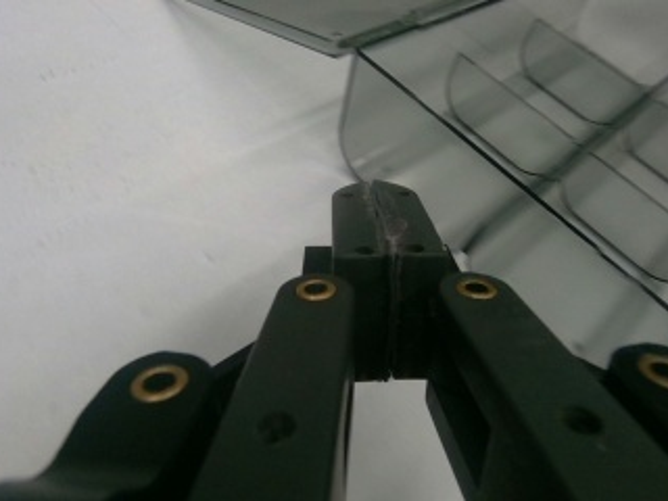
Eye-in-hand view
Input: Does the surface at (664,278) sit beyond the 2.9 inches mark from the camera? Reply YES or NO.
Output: YES
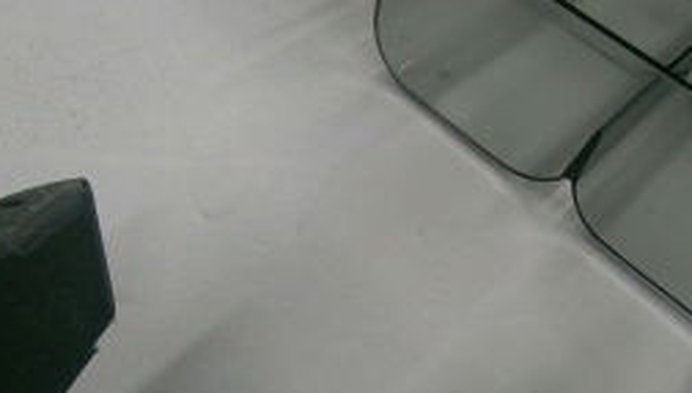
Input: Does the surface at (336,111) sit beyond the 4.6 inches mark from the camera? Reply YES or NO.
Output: YES
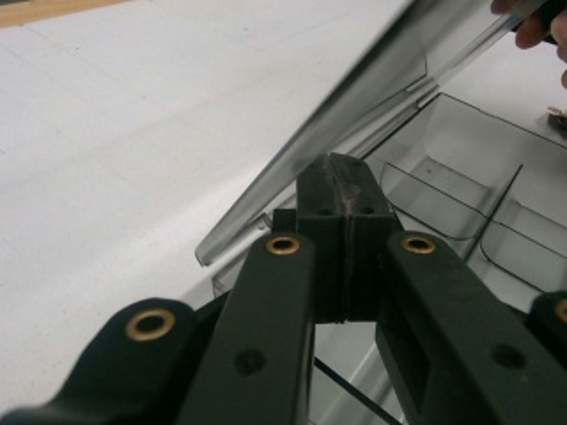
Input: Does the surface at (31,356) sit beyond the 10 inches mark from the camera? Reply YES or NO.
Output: NO
